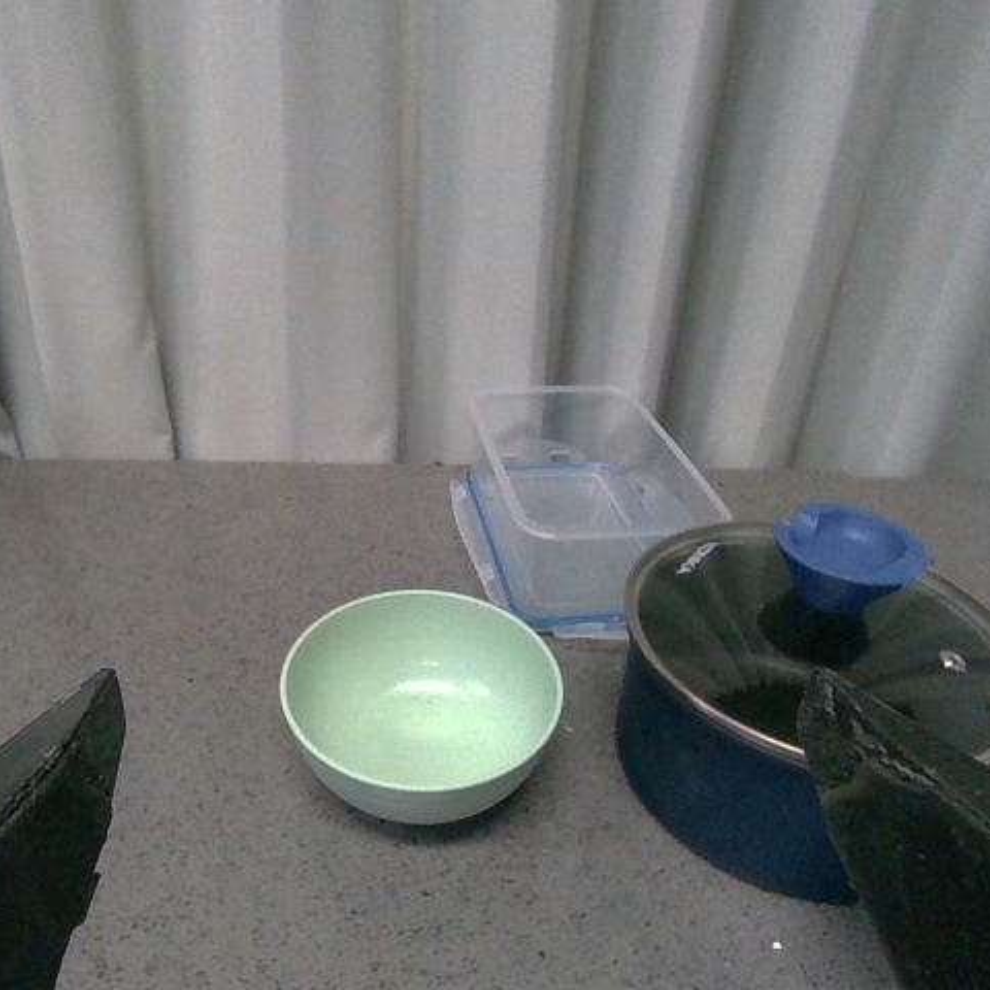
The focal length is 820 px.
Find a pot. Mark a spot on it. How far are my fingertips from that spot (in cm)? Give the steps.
Where the fingertips would meet: pixel (442, 689), depth: about 10.0 cm
Pot: pixel (714, 803), depth: about 35.1 cm
Ahead = object depth - fingertip depth = 35.1 - 10.0 = 25.1 cm
Right of the fingertips: about 13.7 cm
Down from the fingertips: about 10.6 cm
Distance = sqrt(ahead^2 + right^2 + down^2) = sqrt(25.1^2 + 13.7^2 + 10.6^2) = 30.5 cm
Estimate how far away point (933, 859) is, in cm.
7.9
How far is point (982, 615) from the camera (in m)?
0.367
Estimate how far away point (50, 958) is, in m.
0.084
